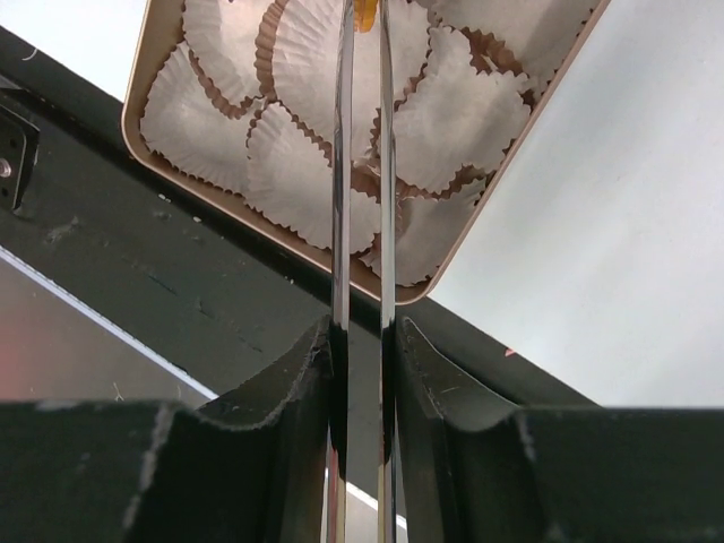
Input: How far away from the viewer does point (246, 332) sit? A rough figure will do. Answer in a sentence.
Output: It's roughly 32 centimetres from the lens.
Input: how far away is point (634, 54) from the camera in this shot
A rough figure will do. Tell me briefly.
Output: Depth: 21 centimetres.
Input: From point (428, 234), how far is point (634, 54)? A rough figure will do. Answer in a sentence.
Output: They're about 13 centimetres apart.
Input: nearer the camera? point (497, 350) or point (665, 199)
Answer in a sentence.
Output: Point (665, 199) is closest.
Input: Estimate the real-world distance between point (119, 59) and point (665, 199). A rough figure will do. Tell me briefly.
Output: Approximately 33 centimetres.
